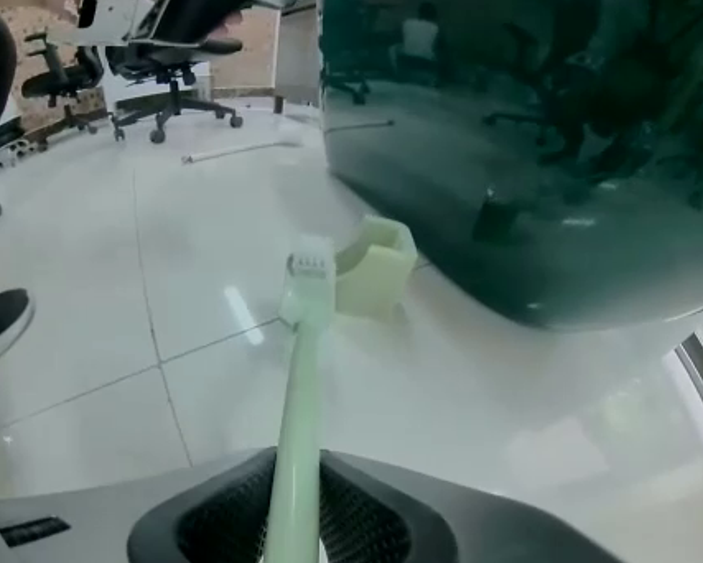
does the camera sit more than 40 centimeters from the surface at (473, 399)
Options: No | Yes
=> Yes
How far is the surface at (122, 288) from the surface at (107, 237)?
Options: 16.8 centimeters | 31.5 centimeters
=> 31.5 centimeters
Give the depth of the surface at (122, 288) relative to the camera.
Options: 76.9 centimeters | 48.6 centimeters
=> 48.6 centimeters
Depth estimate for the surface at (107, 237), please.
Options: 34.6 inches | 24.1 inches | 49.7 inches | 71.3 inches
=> 24.1 inches
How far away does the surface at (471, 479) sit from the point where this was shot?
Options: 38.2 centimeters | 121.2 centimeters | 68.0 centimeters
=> 38.2 centimeters
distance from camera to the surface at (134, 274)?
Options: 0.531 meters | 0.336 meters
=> 0.531 meters
